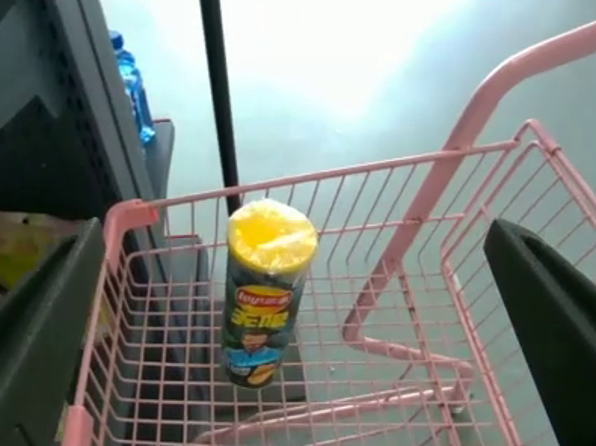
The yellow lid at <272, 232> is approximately six centimetres in width.
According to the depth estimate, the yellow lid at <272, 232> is thirty-five centimetres from the camera.
